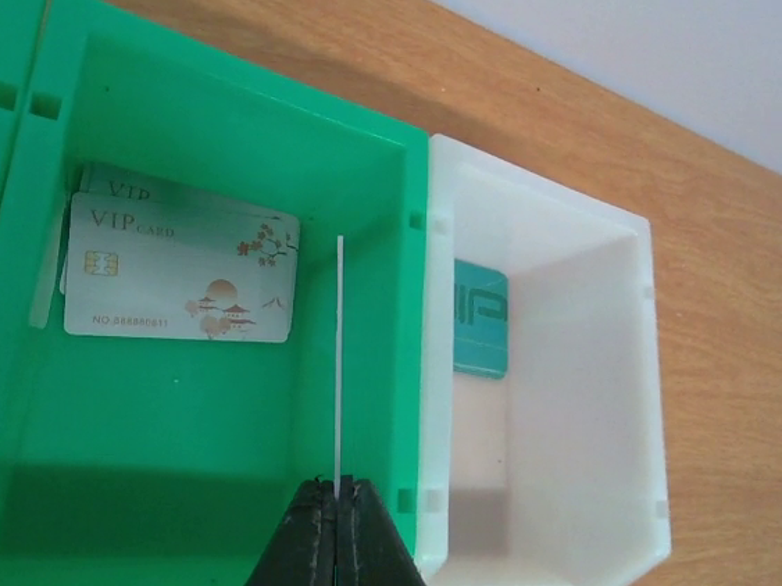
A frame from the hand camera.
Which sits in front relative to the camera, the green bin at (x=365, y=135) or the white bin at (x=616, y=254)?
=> the green bin
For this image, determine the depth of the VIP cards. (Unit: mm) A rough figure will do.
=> 214 mm
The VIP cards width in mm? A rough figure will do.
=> 63 mm
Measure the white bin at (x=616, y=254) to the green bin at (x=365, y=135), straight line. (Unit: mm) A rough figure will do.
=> 135 mm
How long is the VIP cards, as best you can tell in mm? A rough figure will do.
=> 91 mm
